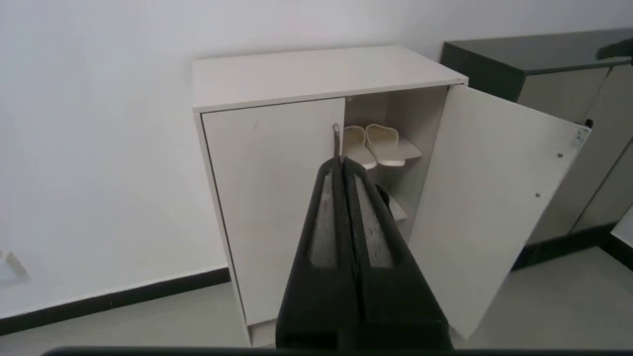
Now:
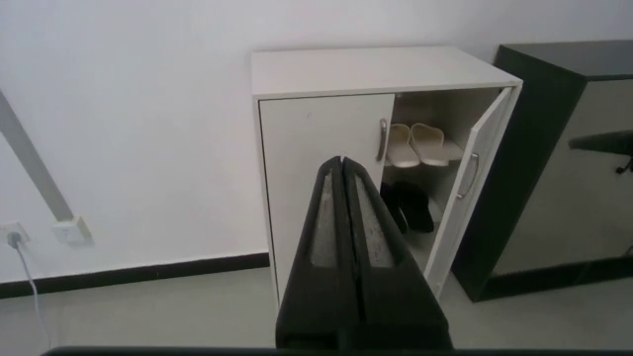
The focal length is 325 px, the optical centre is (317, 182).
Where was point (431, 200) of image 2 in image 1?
[392, 199]
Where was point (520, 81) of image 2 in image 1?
[466, 78]
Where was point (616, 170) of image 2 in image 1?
[557, 155]
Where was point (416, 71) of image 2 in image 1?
[366, 73]
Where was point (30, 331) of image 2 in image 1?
out of view
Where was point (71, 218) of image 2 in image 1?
[0, 254]
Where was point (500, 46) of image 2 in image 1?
[445, 44]
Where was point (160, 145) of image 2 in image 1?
[99, 165]
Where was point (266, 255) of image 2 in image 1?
[226, 270]
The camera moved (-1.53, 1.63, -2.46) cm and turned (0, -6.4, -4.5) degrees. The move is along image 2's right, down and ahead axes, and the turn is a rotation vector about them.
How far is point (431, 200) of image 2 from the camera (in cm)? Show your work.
Match in image 1: (392, 199)
Lens distortion: small
Corrected for the turn = (392, 199) rotated by (0, 6.4, 4.5) degrees = (430, 207)
Parallax in y = 207 - 200 = 7 px, too small to triangulate
Estimated depth ≈ 92.4 cm
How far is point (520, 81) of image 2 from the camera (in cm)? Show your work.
Match in image 1: (466, 78)
Lens distortion: small
Corrected for the turn = (466, 78) rotated by (0, 6.4, 4.5) degrees = (521, 86)
Parallax in y = 86 - 81 = 5 px, too small to triangulate
Estimated depth ≈ 57.8 cm
